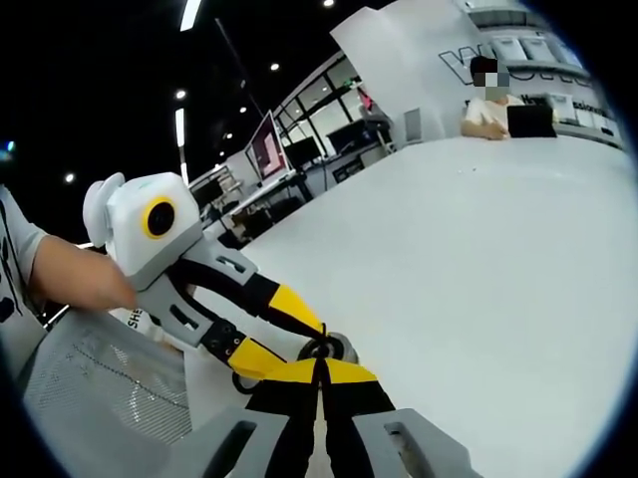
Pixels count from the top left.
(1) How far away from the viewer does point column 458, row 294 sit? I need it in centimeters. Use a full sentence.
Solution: The distance from the camera to point column 458, row 294 is 14.1 cm.
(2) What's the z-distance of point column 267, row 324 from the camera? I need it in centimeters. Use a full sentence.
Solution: Looking through the camera, point column 267, row 324 is about 22.3 cm away.
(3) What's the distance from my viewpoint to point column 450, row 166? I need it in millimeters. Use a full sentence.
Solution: Along the camera's viewing axis, point column 450, row 166 is 409 mm out.
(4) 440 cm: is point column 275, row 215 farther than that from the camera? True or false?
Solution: false
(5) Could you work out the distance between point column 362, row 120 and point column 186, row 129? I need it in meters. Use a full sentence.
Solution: The distance from point column 362, row 120 to point column 186, row 129 is 2.688 m.
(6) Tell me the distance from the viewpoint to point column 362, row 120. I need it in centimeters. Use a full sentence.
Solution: The camera is separated from point column 362, row 120 by 246.3 cm.
